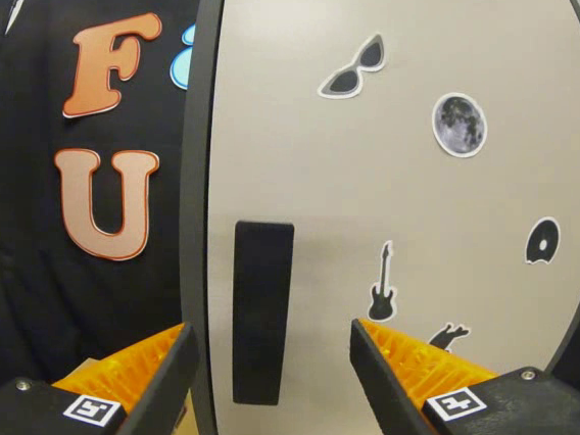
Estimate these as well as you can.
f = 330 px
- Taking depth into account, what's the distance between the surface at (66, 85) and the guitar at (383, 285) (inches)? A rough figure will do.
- 36 inches
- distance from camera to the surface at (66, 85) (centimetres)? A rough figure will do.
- 69 centimetres
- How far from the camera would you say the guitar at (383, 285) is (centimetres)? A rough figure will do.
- 22 centimetres
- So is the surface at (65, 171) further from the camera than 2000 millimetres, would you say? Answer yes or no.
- no
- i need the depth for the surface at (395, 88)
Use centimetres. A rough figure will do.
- 20 centimetres
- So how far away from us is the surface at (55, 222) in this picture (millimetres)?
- 740 millimetres
